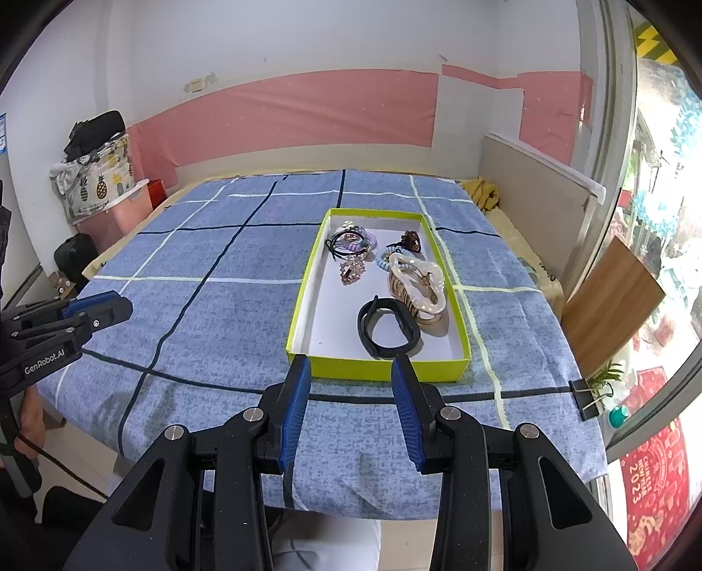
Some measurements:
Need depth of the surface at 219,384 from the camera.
Approximately 20.9 cm.
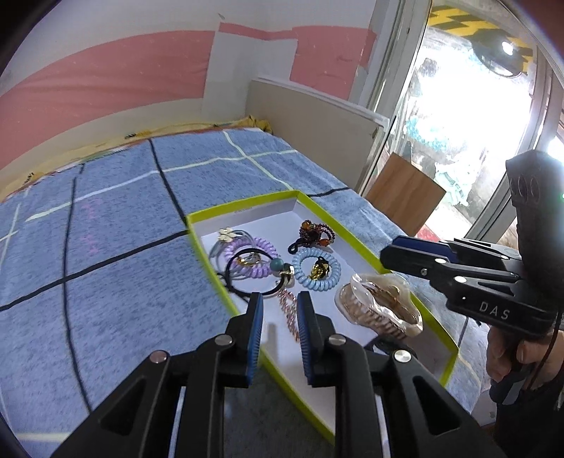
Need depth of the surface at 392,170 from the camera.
Approximately 78.8 cm.
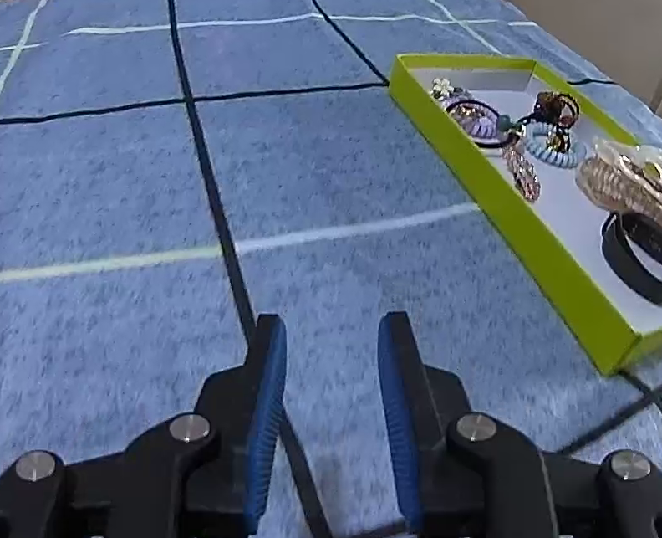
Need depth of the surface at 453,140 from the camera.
Approximately 31.0 cm.
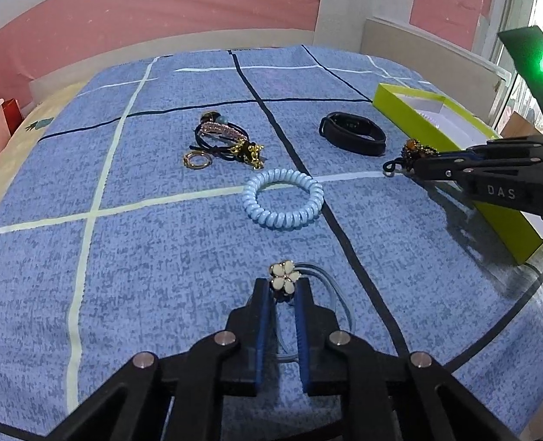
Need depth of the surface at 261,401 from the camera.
Approximately 9.1 cm.
